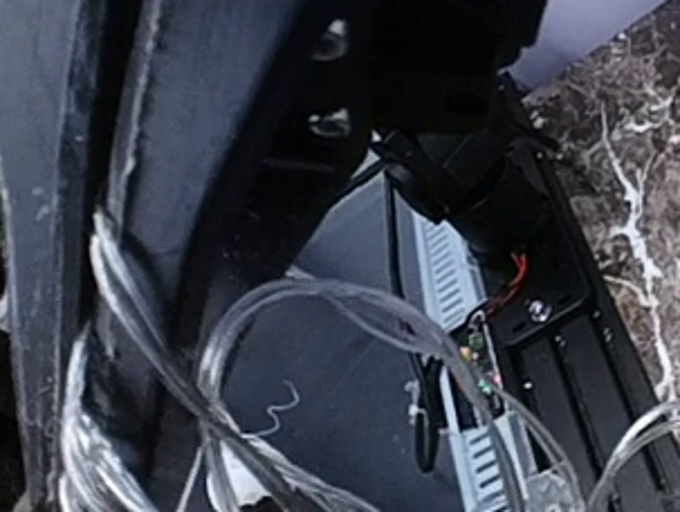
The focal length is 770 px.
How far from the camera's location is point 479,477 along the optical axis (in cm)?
44.6

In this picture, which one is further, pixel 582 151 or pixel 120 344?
pixel 582 151

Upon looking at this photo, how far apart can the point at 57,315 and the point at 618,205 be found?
0.479m

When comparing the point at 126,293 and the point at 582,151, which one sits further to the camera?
the point at 582,151

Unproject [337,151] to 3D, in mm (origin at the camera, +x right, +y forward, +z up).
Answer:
(0, 121, 16)

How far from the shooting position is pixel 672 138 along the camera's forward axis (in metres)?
0.502

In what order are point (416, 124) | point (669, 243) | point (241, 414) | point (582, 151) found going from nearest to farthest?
point (416, 124)
point (669, 243)
point (582, 151)
point (241, 414)

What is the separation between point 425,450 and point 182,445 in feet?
1.368

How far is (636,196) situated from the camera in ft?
1.627

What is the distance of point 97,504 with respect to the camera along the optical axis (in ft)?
0.257

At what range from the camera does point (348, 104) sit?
0.378ft

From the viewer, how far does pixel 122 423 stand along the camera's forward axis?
0.082 metres

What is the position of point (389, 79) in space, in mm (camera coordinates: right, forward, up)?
(8, 126, 29)

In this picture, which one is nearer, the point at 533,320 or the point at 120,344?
the point at 120,344

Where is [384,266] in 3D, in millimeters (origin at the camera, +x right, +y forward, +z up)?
(37, 642, -8)

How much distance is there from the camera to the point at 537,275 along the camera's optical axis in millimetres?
506

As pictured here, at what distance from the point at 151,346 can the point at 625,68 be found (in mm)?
587

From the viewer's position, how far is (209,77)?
0.078 m

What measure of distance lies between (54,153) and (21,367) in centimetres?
2.4

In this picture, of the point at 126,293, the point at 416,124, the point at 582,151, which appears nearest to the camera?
the point at 126,293

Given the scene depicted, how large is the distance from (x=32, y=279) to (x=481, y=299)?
0.476m

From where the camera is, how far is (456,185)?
47.4cm
